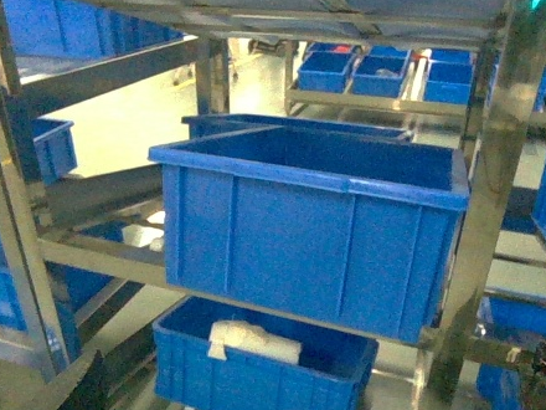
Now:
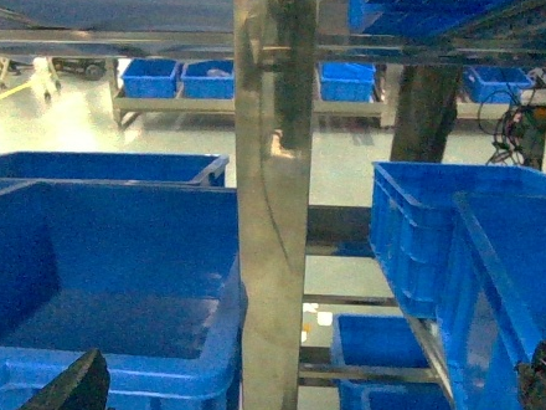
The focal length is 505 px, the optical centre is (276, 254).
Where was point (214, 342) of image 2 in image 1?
[456, 189]
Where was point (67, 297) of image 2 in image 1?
hidden
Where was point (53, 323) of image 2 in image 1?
hidden
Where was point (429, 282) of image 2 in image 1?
out of view
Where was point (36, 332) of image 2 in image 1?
hidden
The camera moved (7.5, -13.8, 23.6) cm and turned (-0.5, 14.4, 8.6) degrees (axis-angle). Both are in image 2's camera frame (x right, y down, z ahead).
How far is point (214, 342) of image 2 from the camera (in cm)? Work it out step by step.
Match in image 1: (456, 189)
Lens distortion: small
With the camera's turn undone = (456, 189) rotated by (0.5, -14.4, -8.6) degrees = (311, 172)
Shift in y = 172 − 342 = -170 px
Pixels from centre = 172 − 254 = -82 px
Depth = (focal length × move down − pixels from centre × move ahead) / shift = (505 × (-13.8) − (-82) × 23.6) / (-170) = (-6969 − (-1935.2)) / (-170) = -5033.8 / (-170) = 29.6 cm
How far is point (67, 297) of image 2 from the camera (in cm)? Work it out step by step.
Match in image 1: hidden, so can't triangulate
Estimated depth ≈ 75.3 cm
